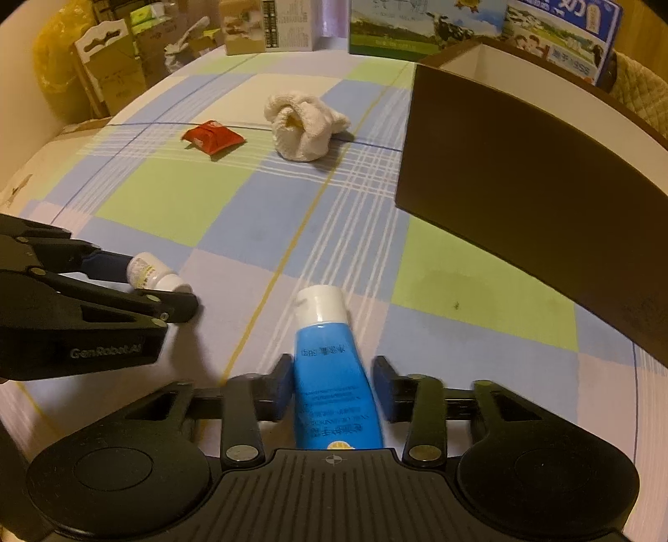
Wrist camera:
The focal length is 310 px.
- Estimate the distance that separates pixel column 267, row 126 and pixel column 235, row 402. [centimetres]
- I get 32.3 centimetres.
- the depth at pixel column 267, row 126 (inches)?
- 12.4 inches or so.
